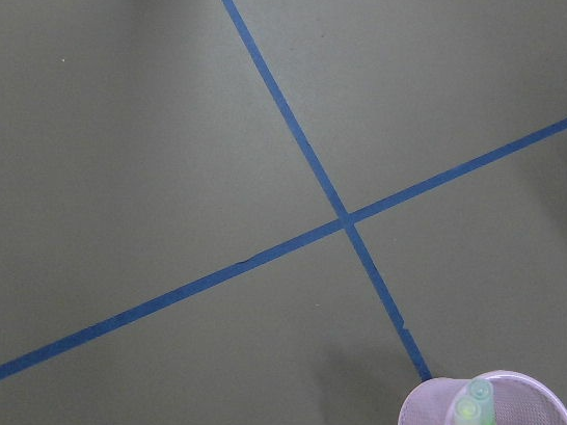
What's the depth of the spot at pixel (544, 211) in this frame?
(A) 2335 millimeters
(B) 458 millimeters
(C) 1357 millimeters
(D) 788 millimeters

(B) 458 millimeters

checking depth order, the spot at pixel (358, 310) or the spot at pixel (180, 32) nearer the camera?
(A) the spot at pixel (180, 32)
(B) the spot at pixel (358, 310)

(B) the spot at pixel (358, 310)

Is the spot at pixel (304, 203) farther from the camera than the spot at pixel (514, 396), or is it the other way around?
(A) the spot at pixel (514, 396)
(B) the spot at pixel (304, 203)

(B) the spot at pixel (304, 203)

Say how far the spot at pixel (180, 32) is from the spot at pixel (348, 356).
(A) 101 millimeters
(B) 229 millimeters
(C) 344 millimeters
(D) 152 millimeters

(C) 344 millimeters

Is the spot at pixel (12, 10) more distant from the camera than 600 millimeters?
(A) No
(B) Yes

(A) No

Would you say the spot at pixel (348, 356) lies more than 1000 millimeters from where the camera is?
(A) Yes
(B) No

(B) No

